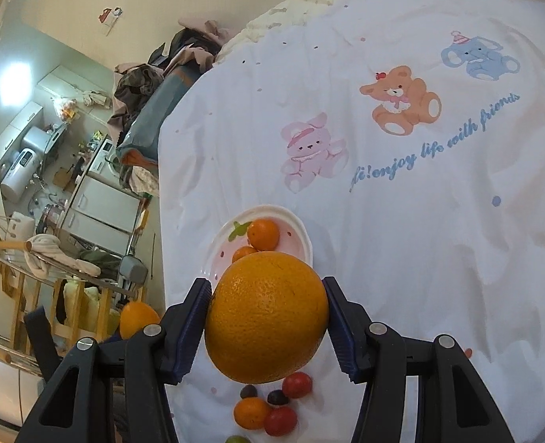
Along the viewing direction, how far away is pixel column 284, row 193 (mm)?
356 mm, roughly.
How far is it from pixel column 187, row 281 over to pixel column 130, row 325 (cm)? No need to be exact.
It comes to 15 cm.
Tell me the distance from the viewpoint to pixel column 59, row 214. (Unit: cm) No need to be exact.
Depth: 176 cm.
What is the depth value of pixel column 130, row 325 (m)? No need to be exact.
0.24 m or so.
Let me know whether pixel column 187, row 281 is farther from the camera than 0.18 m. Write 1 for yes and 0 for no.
1
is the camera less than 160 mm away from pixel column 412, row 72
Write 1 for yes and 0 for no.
0
